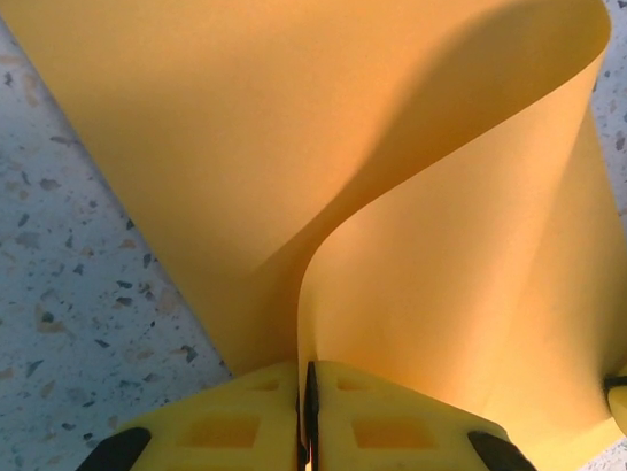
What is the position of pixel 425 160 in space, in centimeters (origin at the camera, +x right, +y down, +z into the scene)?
(2.3, -1.5, 9.2)

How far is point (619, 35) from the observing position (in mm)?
100

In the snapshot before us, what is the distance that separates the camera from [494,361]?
0.107m

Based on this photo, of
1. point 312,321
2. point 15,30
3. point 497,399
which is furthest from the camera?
point 497,399

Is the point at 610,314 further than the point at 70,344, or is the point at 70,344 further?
the point at 610,314

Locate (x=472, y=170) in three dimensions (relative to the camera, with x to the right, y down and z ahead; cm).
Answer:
(3.3, -1.4, 9.3)

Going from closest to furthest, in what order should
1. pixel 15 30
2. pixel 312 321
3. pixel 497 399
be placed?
1. pixel 15 30
2. pixel 312 321
3. pixel 497 399

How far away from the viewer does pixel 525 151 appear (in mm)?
95

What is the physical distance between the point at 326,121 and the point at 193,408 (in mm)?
54

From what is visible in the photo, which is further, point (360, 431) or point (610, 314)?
point (610, 314)

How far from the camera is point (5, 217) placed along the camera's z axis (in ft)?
0.235

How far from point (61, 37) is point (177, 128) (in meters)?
0.022

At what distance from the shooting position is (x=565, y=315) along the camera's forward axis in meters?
0.112

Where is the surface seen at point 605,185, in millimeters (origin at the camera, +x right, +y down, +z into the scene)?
(70, -12, 108)

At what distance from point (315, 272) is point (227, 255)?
0.057 feet

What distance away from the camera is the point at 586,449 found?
0.410 feet

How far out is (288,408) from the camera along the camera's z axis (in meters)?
0.070

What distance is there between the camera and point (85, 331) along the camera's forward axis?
0.080m

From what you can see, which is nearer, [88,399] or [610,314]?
[88,399]

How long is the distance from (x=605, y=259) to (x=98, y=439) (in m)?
0.122

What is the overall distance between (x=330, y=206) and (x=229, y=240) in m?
0.021

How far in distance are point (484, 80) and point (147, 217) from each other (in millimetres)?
72

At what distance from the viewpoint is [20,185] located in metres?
0.071
